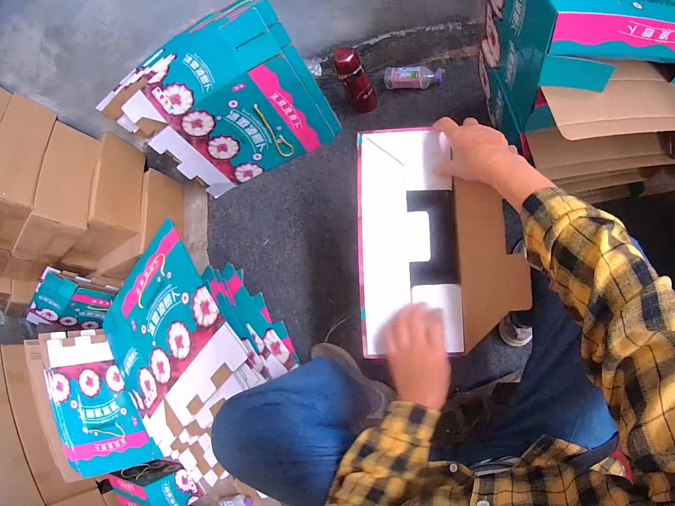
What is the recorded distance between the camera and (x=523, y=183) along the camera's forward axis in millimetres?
295

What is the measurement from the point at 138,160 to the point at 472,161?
1.163 m

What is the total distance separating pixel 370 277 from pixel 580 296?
0.278 metres

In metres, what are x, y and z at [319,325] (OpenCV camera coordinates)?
(-0.051, 0.188, 0.857)

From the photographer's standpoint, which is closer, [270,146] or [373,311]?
[373,311]

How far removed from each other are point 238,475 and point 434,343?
12.93 inches

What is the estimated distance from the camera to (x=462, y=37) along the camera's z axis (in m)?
0.783

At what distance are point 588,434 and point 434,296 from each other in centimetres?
28.6

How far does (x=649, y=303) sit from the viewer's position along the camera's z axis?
16.1 centimetres

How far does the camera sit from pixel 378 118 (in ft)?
3.006

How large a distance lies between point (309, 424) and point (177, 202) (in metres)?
1.015

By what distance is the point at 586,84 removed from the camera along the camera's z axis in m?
0.295

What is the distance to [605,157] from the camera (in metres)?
0.377

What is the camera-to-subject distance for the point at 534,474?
0.237m

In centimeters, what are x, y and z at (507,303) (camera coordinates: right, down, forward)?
(20.0, 6.1, 35.4)

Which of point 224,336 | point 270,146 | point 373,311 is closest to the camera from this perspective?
point 373,311

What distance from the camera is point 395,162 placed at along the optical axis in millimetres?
458

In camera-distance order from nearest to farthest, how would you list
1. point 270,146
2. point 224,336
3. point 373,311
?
point 373,311 < point 224,336 < point 270,146

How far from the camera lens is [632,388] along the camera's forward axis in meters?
0.153

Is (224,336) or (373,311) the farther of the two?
(224,336)

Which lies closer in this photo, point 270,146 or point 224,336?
point 224,336

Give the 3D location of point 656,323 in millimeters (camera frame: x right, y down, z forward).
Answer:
(229, 52, 154)

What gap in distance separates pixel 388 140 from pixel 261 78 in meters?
0.446
